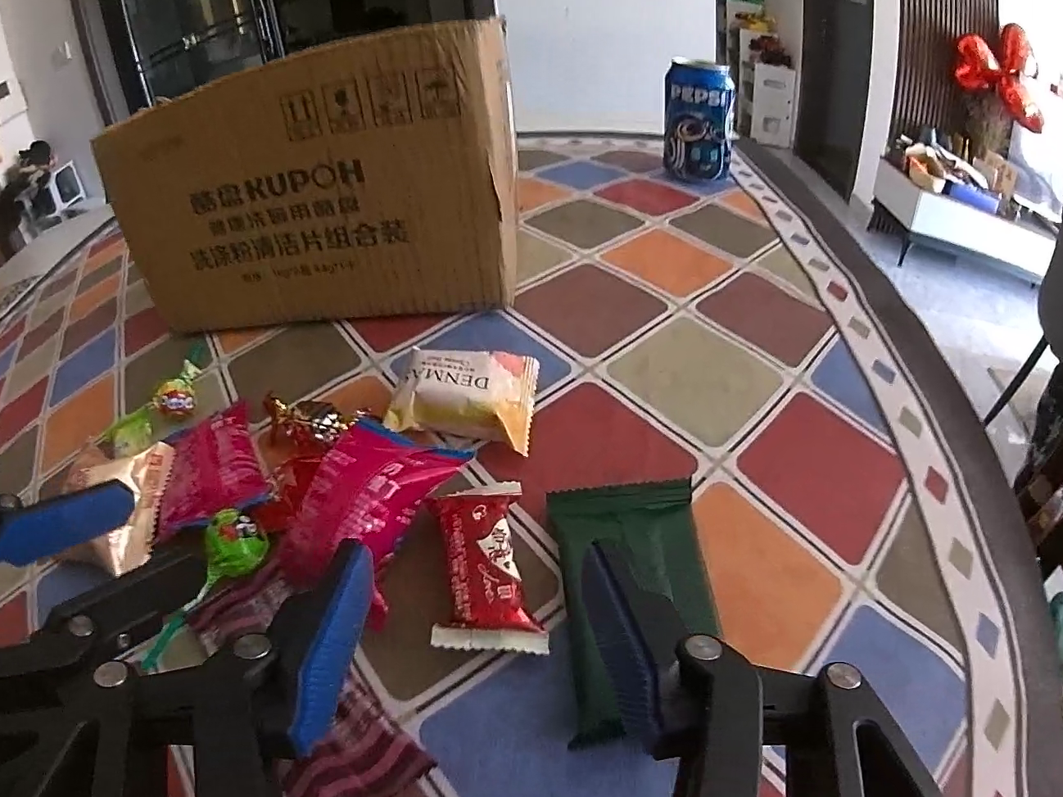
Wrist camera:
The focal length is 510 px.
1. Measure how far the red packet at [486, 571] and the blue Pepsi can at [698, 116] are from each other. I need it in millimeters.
It comes to 399 millimeters.
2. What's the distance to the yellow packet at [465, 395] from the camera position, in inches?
Close to 7.6 inches.
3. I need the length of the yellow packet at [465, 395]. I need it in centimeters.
It's about 5.6 centimeters long.
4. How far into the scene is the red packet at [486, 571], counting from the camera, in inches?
Depth: 5.8 inches.
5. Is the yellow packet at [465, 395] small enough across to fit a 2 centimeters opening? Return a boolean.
false
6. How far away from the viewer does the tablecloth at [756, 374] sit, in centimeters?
Somewhere near 21.6 centimeters.
